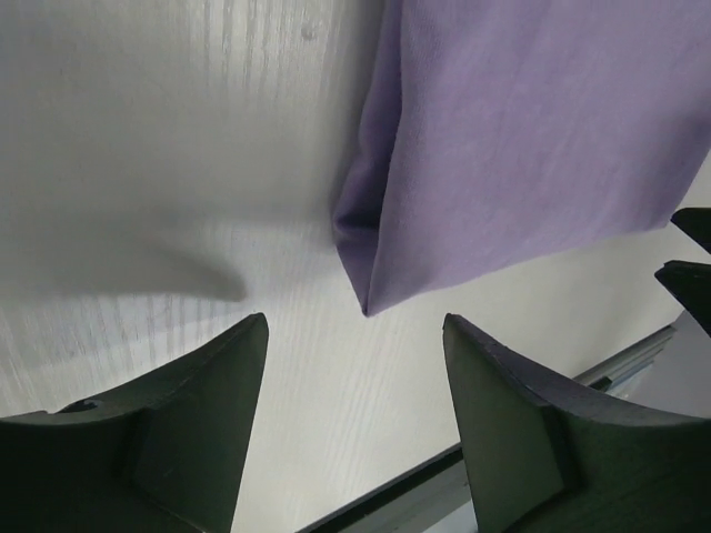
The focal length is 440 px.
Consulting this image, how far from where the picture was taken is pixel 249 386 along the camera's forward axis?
128mm

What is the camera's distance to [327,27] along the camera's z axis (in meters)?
0.111

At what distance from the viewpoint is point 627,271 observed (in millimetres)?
367

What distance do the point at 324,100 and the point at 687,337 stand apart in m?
0.788

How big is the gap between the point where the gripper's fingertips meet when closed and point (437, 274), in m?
0.042

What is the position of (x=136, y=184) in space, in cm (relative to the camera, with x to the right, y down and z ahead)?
(-5.3, -2.2, 10.8)

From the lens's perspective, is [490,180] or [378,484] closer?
[490,180]

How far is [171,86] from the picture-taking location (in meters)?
0.100

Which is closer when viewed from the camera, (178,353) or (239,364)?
(239,364)

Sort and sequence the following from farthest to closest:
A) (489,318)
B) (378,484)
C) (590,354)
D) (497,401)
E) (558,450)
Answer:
(590,354)
(378,484)
(489,318)
(497,401)
(558,450)

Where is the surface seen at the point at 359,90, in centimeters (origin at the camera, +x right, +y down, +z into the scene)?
(0.2, -5.4, 12.7)

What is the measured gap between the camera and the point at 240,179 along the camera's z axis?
12.2 cm

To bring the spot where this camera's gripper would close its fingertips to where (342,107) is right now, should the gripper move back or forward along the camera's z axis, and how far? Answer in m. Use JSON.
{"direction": "back", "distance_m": 0.022}

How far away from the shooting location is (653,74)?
194 mm

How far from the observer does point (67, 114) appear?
9.2 centimetres

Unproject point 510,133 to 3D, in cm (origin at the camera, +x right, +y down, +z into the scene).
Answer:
(5.6, -5.0, 15.3)

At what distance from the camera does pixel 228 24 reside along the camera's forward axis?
9.9 centimetres

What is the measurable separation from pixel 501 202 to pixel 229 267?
0.105 metres

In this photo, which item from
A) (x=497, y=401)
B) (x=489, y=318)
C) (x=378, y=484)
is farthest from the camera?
(x=378, y=484)

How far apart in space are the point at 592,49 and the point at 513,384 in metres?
0.140

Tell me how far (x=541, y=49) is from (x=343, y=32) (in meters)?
0.072

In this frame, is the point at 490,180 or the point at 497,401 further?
the point at 490,180

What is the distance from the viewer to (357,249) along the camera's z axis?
0.156m

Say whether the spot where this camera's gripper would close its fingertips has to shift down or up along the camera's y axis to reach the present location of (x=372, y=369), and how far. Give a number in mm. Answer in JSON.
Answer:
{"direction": "down", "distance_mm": 31}

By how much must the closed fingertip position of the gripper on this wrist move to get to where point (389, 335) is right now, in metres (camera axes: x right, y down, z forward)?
(0.020, 0.012, 0.065)

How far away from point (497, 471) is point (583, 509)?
0.108 ft

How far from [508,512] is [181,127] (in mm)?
112
